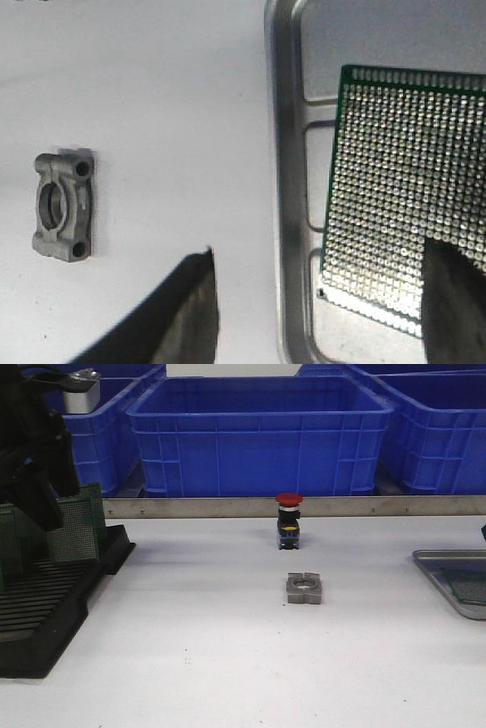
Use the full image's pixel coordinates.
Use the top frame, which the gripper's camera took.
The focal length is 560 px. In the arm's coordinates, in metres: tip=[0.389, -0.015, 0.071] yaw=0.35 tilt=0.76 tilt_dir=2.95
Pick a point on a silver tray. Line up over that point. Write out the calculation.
Silver tray: at (288, 219)
Spot straight below the gripper: (454, 239)
Gap right in the image ≈ -0.063 m
Gap up in the image ≈ 0.003 m
Image right, in the arm's axes = (cos(yaw), sin(yaw)) = (cos(0.35), sin(0.35)) = (0.939, 0.343)
Image up, in the arm's axes = (-sin(yaw), cos(yaw)) = (-0.343, 0.939)
Move = gap right * image right + gap up * image up = -0.063 * (0.939, 0.343) + 0.003 * (-0.343, 0.939) = (-0.060, -0.019) m
Goal = tip + move = (0.389, -0.015) + (-0.060, -0.019) = (0.329, -0.034) m
Distance to move = sqrt((-0.060)^2 + (-0.019)^2) = 0.063 m
Lined up to begin with (within 0.02 m)? 0.063 >= 0.02, so no
